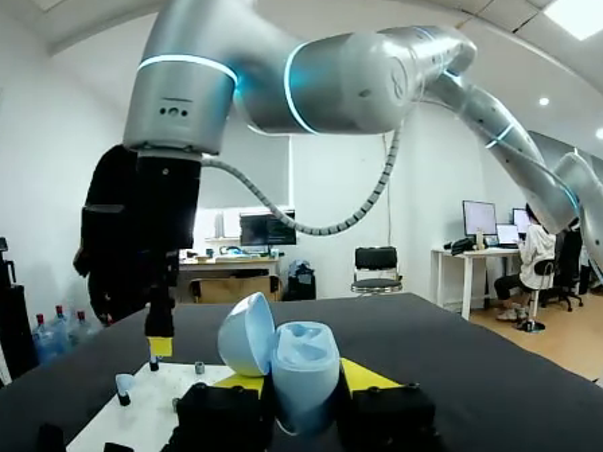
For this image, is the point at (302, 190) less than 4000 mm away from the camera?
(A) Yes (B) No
A
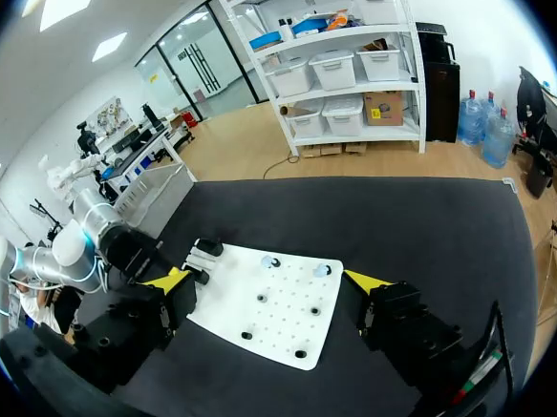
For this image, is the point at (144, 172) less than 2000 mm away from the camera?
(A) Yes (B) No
A
